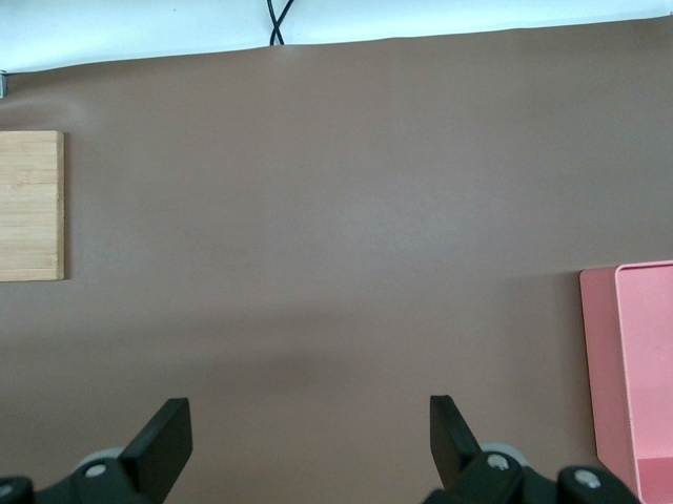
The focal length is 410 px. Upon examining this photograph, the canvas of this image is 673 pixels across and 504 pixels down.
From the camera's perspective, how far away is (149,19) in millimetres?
660

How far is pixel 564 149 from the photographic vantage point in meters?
0.643

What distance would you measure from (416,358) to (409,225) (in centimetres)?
21.0

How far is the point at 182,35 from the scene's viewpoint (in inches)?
25.94

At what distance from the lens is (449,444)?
12.2cm

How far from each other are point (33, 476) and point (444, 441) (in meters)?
0.786

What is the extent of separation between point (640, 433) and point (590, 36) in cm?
63.3

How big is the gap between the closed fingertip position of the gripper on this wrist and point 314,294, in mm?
481

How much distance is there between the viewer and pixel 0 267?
63.9 centimetres

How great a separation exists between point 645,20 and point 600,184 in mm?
272

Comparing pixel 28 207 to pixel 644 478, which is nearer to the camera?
pixel 644 478

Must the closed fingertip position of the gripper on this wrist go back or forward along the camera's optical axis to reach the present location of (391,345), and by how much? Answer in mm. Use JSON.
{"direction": "forward", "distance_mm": 475}

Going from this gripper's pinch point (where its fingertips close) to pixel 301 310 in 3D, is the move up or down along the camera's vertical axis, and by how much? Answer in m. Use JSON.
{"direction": "down", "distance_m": 0.030}

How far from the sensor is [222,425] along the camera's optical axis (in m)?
0.639

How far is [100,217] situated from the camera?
0.653 meters

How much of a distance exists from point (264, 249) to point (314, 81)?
0.283m

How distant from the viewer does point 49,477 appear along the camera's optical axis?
2.102 ft

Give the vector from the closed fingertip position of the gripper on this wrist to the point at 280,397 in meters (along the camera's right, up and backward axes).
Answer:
(-0.082, -0.167, -0.475)

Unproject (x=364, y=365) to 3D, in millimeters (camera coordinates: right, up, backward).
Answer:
(40, -176, -638)

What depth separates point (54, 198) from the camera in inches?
25.29

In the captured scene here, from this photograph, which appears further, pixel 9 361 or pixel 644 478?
pixel 9 361

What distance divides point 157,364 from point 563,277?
2.157 feet

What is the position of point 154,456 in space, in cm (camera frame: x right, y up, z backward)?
(-5.5, -6.0, -12.0)

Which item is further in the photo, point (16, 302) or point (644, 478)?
point (16, 302)

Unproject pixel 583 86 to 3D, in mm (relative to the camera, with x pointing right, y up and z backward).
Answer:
(391, 268, -645)
